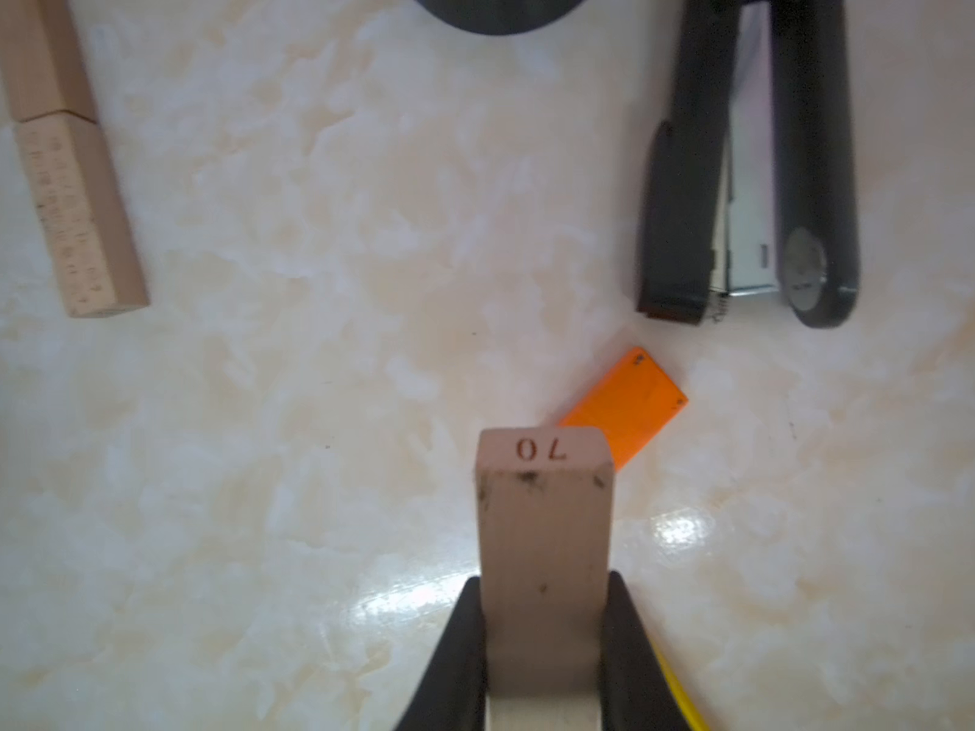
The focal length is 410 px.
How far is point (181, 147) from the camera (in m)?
0.180
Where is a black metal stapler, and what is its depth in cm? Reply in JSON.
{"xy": [752, 189], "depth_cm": 14.5}
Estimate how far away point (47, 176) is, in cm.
17.1
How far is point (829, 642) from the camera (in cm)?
18.4
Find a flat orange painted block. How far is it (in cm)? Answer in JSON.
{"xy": [637, 399], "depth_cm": 16.4}
